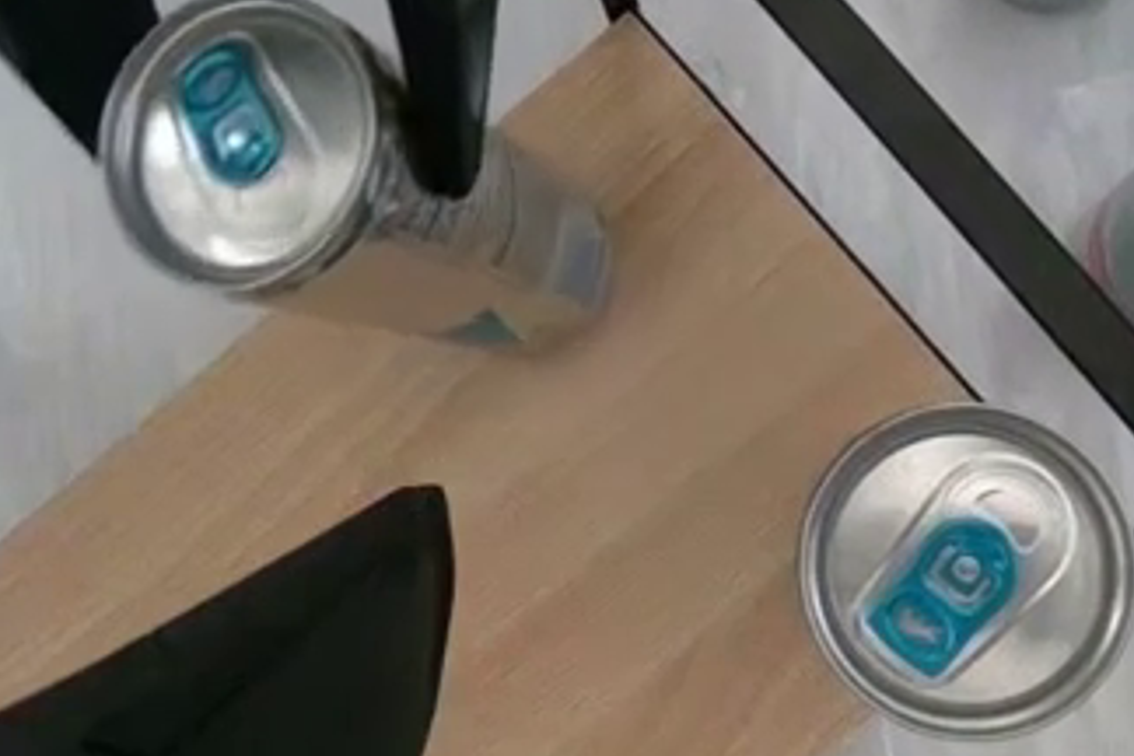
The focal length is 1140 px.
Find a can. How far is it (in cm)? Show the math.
Position in the image: (964, 547)
Edges: (967, 407), (967, 736)
Size in pixels = 736 - 407 = 329 px
Actual size ~ 4.9 cm
Distance = focal length * actual size / size in pixels = 1140 * 4.9 / 329 = 17.0 cm
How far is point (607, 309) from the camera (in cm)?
31.4
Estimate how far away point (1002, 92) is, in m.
0.363
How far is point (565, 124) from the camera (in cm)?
32.2
